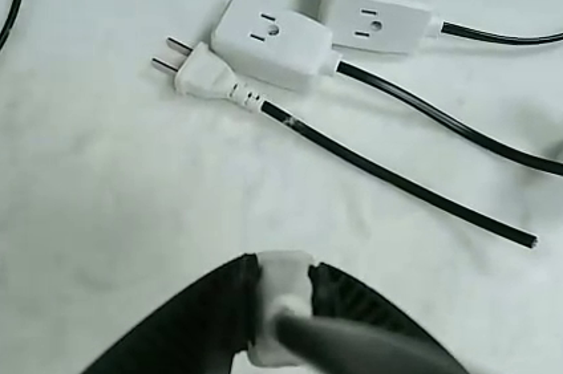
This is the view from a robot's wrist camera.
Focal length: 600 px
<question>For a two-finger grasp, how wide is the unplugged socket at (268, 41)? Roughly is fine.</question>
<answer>3 centimetres.</answer>
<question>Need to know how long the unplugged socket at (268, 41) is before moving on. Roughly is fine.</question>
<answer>5 centimetres.</answer>
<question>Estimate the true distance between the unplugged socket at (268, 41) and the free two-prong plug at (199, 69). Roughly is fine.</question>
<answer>3 centimetres.</answer>
